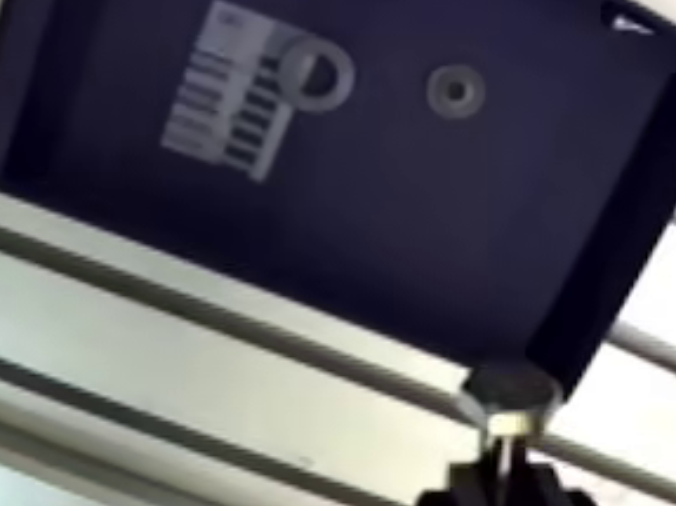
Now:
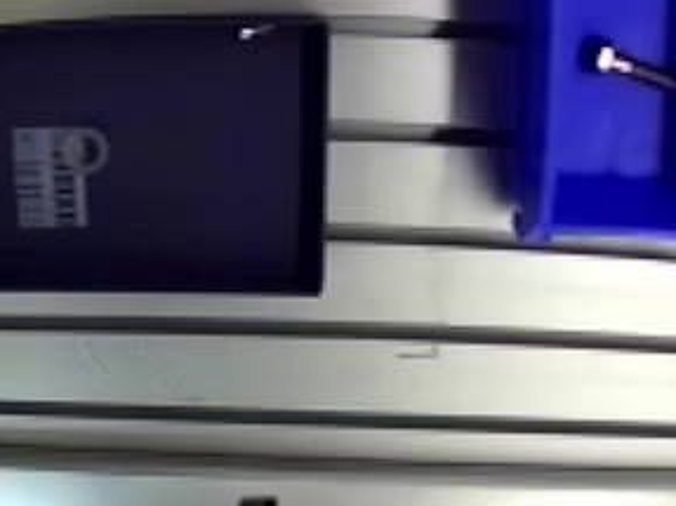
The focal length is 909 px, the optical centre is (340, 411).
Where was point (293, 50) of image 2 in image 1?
[662, 71]
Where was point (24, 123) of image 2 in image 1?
[237, 0]
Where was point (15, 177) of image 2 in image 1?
[187, 70]
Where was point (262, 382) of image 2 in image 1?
[399, 466]
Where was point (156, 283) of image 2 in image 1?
[341, 303]
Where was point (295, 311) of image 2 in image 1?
hidden
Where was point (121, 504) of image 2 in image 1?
out of view
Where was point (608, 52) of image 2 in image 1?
out of view
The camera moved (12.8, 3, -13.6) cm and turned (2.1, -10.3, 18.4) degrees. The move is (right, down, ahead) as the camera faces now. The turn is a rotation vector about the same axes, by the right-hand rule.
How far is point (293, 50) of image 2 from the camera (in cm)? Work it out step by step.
Same point in image 1: (662, 71)
Lens distortion: too large to triangulate
Estimated depth ≈ 38.3 cm
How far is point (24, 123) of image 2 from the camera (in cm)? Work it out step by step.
Same point in image 1: (237, 0)
Lens distortion: too large to triangulate
Estimated depth ≈ 39.8 cm
